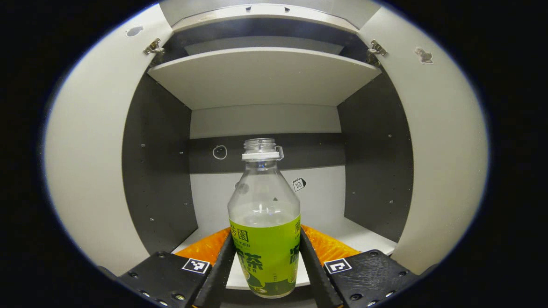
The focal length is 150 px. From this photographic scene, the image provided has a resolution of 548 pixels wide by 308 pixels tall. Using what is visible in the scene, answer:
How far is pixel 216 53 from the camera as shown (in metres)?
0.19

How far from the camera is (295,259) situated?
0.10 meters

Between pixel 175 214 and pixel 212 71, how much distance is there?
0.37 meters

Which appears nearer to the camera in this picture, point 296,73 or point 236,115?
point 296,73

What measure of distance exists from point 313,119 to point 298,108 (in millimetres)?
60

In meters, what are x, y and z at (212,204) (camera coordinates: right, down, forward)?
(-0.171, 0.160, 0.369)

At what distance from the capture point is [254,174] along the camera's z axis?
0.11 metres

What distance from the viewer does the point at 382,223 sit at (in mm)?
240

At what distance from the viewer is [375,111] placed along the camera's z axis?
282 mm

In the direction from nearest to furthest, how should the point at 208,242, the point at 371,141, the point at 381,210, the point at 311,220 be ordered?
the point at 208,242 → the point at 381,210 → the point at 371,141 → the point at 311,220

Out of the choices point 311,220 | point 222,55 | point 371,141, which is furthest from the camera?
point 311,220

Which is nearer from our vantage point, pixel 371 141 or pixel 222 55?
pixel 222 55

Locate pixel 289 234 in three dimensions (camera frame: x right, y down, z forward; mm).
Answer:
(12, 66, 94)

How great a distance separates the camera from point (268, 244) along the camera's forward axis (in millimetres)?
88

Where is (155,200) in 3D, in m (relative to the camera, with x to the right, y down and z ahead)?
(-0.224, 0.098, 0.204)

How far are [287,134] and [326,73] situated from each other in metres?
0.22

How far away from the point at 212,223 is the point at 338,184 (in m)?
0.40

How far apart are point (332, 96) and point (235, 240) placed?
0.45 m

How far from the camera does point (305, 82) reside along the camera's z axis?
323 millimetres

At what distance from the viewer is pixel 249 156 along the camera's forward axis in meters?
0.11

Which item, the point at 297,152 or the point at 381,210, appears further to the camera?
the point at 297,152

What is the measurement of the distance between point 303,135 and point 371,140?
19.5cm

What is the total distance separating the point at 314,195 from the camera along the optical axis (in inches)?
16.06
